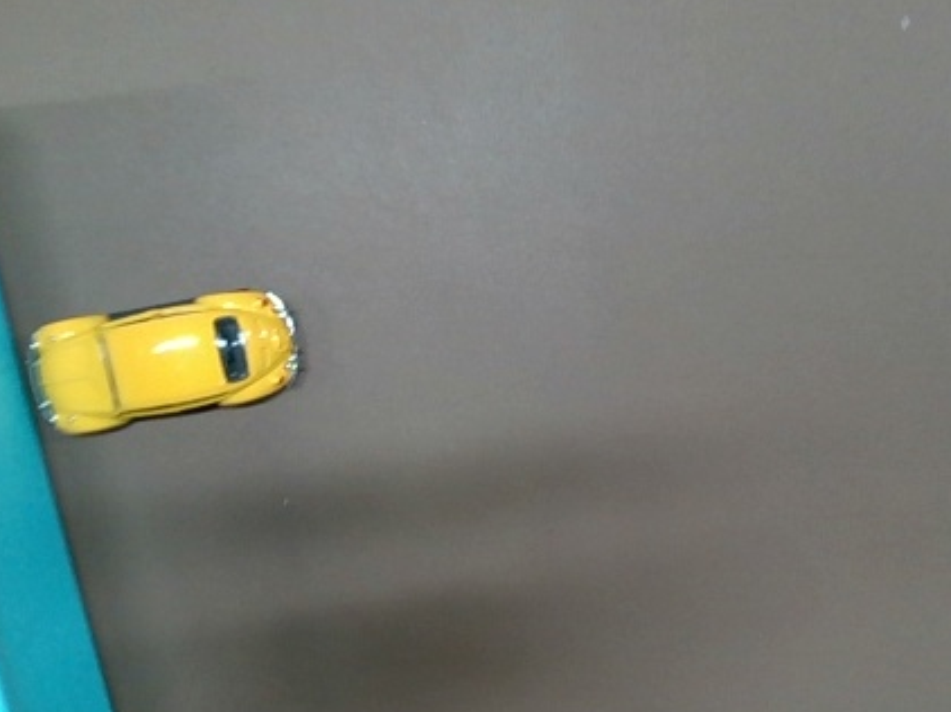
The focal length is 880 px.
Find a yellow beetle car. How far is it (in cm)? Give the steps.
Location: (224, 348)
Endpoints: (32, 384), (296, 339)
Apparent size = √((296 − 32)² + (384 − 339)²) = 268 px
Physical size ≈ 11.0 cm
Depth = focal length × physical size / apparent size = 880 × 11.0 / 268 = 36.1 cm
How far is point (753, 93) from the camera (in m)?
0.36
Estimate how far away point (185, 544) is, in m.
0.39
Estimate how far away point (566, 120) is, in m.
0.36
